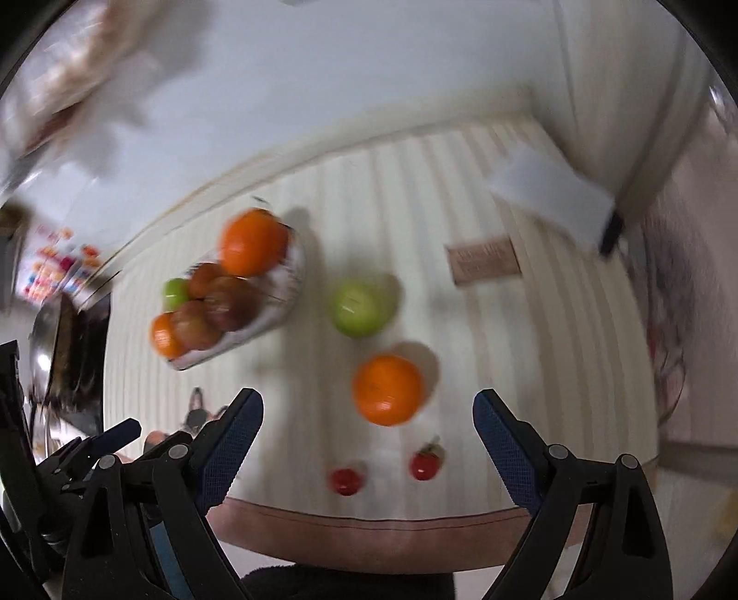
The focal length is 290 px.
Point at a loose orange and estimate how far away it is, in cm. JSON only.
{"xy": [389, 389], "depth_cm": 22.4}
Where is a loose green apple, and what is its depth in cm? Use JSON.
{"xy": [358, 308], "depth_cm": 24.6}
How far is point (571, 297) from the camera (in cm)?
23.5
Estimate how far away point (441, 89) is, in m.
0.293
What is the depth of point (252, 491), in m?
0.278
